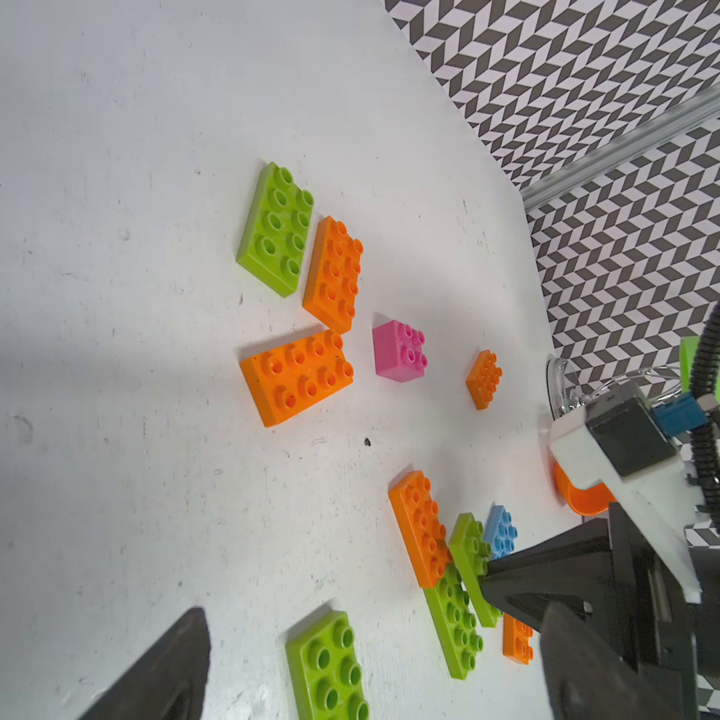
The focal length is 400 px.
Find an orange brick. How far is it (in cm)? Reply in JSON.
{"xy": [423, 533], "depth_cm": 26.1}
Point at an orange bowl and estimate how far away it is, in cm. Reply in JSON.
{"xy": [595, 506], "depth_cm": 53.3}
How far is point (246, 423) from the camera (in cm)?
18.5
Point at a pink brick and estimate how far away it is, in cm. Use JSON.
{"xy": [399, 358], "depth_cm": 26.6}
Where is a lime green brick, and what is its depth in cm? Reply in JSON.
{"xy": [323, 663], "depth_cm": 17.7}
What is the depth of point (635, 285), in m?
0.699
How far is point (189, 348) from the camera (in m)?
0.170
